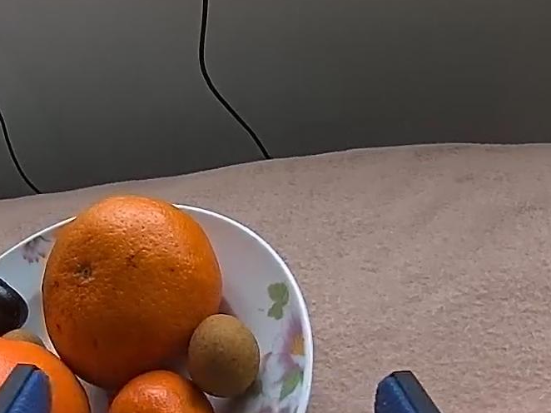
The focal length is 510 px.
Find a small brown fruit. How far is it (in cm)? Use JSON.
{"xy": [225, 354], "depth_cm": 16.5}
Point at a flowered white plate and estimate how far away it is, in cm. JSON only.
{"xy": [290, 315], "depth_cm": 17.8}
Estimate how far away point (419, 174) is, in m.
0.254
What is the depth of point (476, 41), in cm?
34.2
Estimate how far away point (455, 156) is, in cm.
25.6
